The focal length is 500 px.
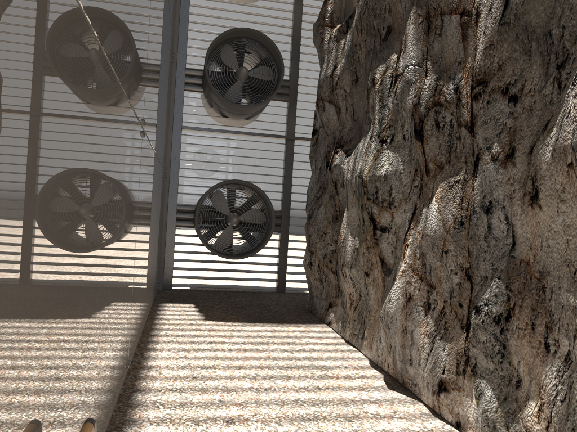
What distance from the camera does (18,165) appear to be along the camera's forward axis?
54.9 inches

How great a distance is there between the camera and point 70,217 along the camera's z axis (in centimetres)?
206

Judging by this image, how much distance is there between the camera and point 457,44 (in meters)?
4.72

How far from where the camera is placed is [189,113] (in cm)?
1122

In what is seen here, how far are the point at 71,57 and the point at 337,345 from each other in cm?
580

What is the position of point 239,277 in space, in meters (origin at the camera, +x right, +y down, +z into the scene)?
(-1.12, 1.42, 11.48)

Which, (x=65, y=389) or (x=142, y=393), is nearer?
(x=65, y=389)

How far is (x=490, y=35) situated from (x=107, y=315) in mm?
3570

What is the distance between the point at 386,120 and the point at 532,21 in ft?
8.58

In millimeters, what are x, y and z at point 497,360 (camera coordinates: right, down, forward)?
(1629, 1132, 3899)

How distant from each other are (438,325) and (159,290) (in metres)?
7.38

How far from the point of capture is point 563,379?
3191 millimetres

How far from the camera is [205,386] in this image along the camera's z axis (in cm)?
497

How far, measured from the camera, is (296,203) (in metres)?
11.7

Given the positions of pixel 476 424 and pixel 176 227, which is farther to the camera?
pixel 176 227

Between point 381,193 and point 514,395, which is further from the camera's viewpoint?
point 381,193

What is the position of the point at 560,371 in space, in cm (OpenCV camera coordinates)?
(176, 101, 323)

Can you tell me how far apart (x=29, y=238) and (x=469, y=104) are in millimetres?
3823

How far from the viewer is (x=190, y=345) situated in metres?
6.49

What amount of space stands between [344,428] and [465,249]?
1.85m

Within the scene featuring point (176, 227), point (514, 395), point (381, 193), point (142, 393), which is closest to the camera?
point (514, 395)

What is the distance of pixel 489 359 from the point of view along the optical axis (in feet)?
13.1

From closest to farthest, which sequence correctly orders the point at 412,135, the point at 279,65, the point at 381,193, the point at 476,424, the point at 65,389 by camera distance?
the point at 65,389 → the point at 476,424 → the point at 412,135 → the point at 381,193 → the point at 279,65
